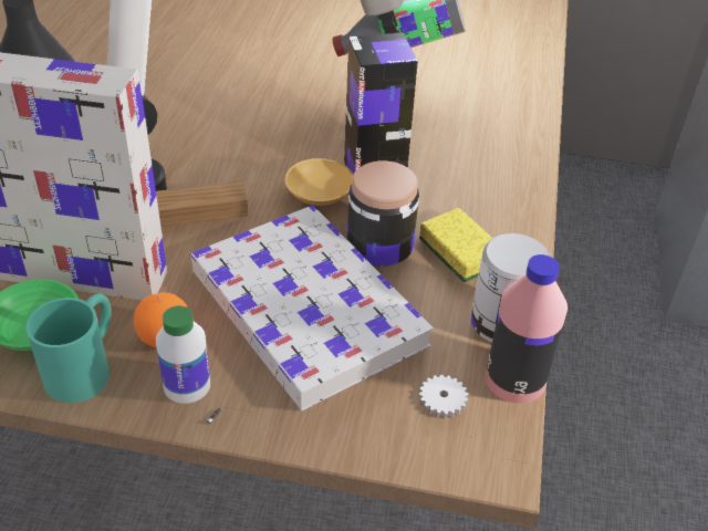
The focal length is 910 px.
Query: I need the actual distance from the bottle at pixel column 183, row 356 to the jar at pixel column 383, row 212, not the on-screen one. (in cm)
Result: As the crow flies, the bottle at pixel column 183, row 356 to the jar at pixel column 383, row 212 is 29.5 cm.
Query: Tell me how far it is between point column 370, row 178 and the gear at pixel column 439, row 403. (in cm)
Result: The Euclidean distance from point column 370, row 178 to the gear at pixel column 439, row 403 measures 28.2 cm.
Query: Of the bottle at pixel column 183, row 356 and point column 373, row 254, which lies nearer to the camera?
Result: Of point column 373, row 254 and the bottle at pixel column 183, row 356, the one nearer the lens is the bottle at pixel column 183, row 356.
Query: what's the real distance point column 373, row 165 to point column 401, row 439
(in cm)
Result: The 3D distance between point column 373, row 165 and point column 401, row 439 comes to 33.9 cm.
Query: What depth does the camera see the gear at pixel column 439, row 403 at? (in cm)
Result: From the lens, the gear at pixel column 439, row 403 is about 95.3 cm away.
Query: Please compare point column 663, row 116 and point column 373, row 165 and say which is nearer to the camera.
Result: Of point column 663, row 116 and point column 373, row 165, the one in front from the camera's view is point column 373, row 165.
